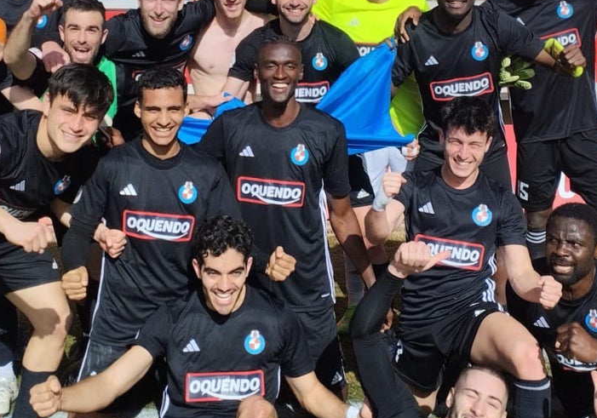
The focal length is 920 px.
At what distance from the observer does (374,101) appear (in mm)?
5822

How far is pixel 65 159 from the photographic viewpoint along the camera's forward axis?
4737mm

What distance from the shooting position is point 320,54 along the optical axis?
5.73 meters

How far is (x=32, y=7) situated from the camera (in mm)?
4698

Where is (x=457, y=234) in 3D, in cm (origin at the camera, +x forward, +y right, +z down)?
(485, 83, 13)

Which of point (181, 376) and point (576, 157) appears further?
point (576, 157)

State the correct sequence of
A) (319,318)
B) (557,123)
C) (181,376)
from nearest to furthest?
(181,376) → (319,318) → (557,123)

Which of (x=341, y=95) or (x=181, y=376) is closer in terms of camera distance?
(x=181, y=376)

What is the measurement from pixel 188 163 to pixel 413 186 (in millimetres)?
1216

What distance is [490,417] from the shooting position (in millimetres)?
3949

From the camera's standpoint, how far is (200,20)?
5.98m

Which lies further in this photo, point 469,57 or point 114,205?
point 469,57

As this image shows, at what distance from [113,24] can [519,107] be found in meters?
2.86

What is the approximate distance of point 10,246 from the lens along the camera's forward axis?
4695mm

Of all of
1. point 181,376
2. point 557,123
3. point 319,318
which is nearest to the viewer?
point 181,376

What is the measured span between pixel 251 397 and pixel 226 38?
2698 millimetres

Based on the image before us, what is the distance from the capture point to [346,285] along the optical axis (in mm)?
7387

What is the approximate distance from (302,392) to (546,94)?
3.01 metres

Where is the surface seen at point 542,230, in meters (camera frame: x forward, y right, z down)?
(6.80, 1.79, 0.15)

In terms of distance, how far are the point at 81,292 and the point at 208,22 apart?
247 cm

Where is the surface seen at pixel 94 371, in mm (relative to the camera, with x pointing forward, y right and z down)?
(4756, -1051, 838)

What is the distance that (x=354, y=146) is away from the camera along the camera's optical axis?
5998 mm

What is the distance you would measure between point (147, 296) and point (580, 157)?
3.35m
